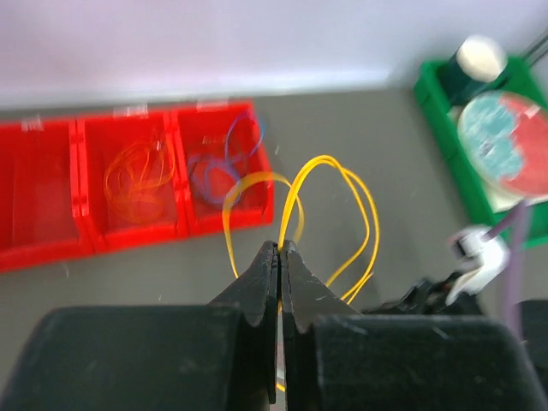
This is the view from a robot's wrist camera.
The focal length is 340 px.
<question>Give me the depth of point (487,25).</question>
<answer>24.1 inches</answer>
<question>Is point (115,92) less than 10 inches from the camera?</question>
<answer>no</answer>
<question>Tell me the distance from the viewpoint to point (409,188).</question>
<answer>23.3 inches</answer>
